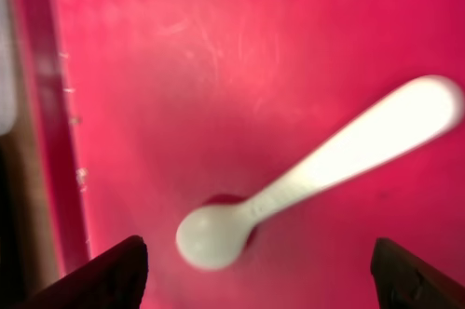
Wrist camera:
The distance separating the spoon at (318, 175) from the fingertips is 0.052 m.
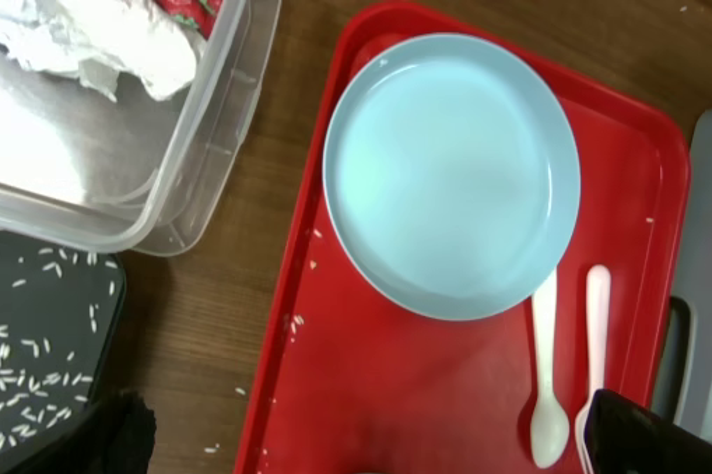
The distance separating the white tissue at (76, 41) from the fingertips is 0.227 m.
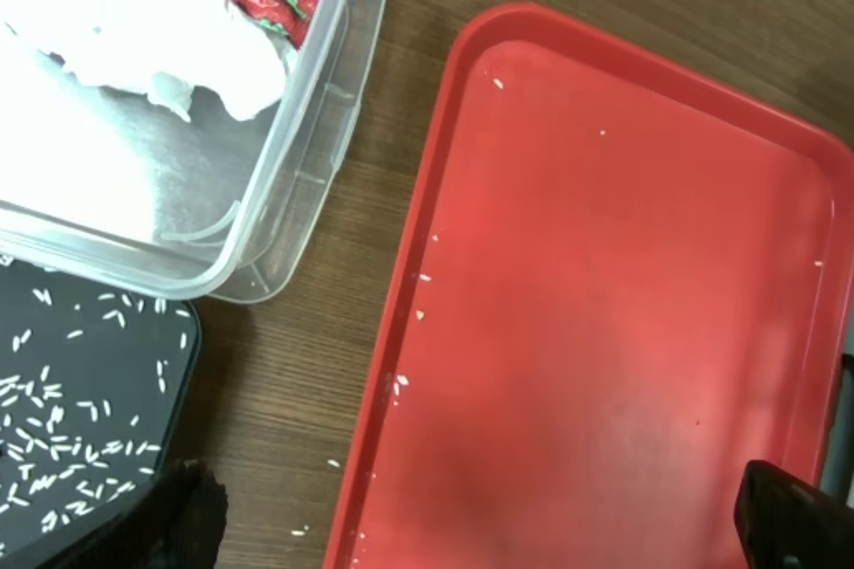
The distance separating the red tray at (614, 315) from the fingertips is 0.239 m.
